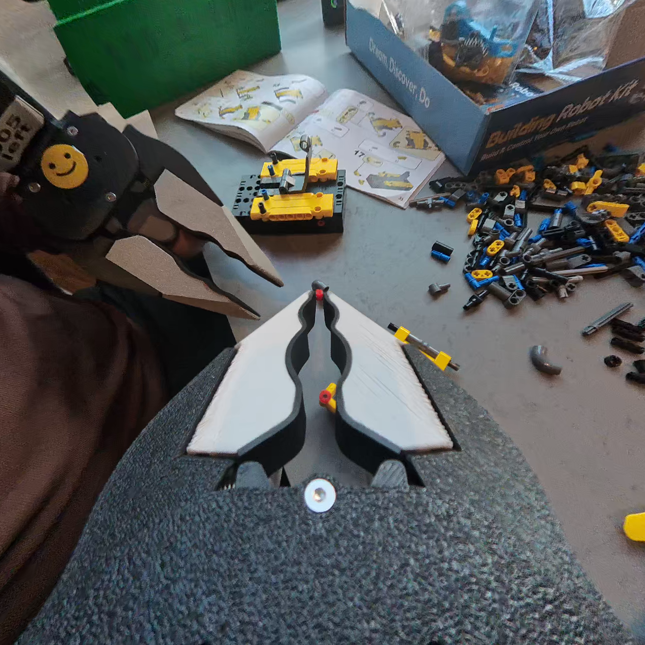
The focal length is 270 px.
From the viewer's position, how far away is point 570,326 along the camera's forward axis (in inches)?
7.69

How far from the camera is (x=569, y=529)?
0.148 m

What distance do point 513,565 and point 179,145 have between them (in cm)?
46.6

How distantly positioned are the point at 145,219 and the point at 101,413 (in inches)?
6.15

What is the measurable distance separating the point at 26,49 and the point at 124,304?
4122 mm

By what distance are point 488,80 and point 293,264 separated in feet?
1.020

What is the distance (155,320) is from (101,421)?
16.3 cm

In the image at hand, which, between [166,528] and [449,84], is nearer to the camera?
[166,528]

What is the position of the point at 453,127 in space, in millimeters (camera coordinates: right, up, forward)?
(125, 186, 259)

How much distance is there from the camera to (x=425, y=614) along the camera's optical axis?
0.039 meters

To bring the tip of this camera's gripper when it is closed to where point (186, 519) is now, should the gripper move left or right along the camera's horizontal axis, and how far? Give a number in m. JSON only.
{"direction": "left", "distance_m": 0.024}

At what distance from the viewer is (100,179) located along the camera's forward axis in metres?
0.165

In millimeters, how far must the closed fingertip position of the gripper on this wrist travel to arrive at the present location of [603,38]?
390

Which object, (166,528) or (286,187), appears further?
(286,187)

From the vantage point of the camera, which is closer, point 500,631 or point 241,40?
point 500,631

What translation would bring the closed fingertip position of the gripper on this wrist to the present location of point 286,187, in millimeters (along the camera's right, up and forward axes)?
(-31, 105, 86)

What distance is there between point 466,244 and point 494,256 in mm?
25

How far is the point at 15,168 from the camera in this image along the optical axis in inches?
6.17

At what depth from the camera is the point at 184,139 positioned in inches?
14.17

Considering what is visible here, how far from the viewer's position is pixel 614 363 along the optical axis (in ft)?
0.584

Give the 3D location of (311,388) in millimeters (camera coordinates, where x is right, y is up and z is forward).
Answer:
(-8, -49, 199)

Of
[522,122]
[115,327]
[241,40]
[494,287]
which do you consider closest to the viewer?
[494,287]

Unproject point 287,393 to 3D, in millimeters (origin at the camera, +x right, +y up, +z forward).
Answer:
(-10, -21, 78)

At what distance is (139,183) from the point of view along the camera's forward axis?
17.1cm

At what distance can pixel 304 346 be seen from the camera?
0.110m

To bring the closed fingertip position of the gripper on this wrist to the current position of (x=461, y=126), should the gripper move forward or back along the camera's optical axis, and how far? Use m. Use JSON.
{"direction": "forward", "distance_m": 0.096}

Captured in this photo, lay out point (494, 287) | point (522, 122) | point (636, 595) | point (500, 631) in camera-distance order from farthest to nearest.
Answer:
point (522, 122) → point (494, 287) → point (636, 595) → point (500, 631)
